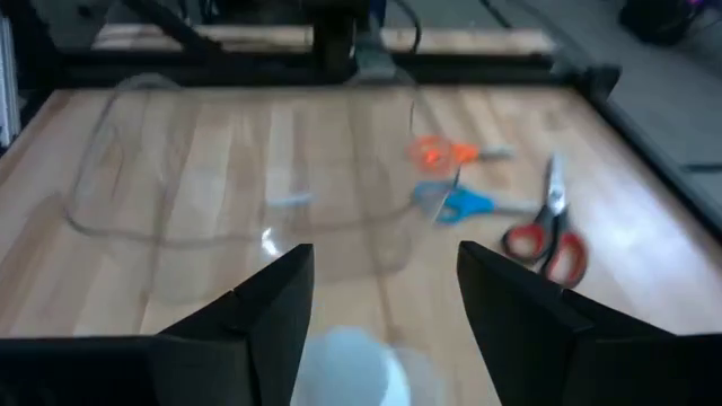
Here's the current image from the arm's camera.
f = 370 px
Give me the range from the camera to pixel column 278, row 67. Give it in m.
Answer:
It's roughly 0.499 meters from the lens.
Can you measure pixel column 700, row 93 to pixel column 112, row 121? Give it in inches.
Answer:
That's roughly 126.0 inches.
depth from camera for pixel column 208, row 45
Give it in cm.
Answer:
It's roughly 45.7 centimeters from the lens.
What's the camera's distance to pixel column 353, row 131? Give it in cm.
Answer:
The camera is 45.0 centimeters from pixel column 353, row 131.
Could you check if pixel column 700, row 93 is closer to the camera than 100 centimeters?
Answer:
nope
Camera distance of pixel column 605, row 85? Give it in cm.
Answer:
The camera is 53.9 centimeters from pixel column 605, row 85.
